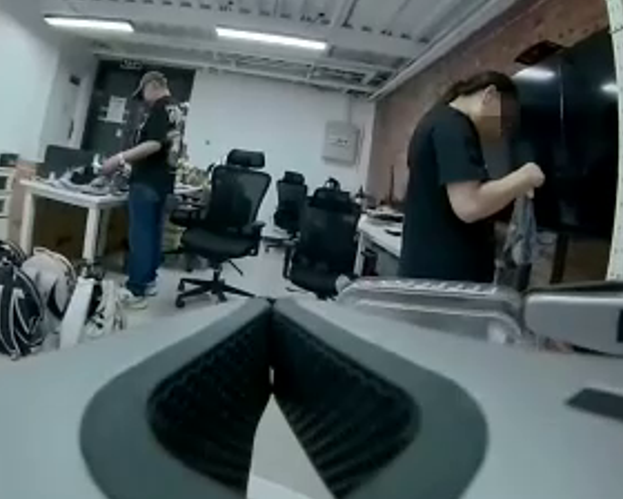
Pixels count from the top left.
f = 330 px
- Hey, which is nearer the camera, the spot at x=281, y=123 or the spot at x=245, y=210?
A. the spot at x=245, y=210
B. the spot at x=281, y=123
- A. the spot at x=245, y=210
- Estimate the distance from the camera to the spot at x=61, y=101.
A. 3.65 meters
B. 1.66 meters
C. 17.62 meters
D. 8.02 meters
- A. 3.65 meters
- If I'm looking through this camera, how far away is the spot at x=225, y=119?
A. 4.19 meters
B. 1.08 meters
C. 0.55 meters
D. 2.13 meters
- A. 4.19 meters
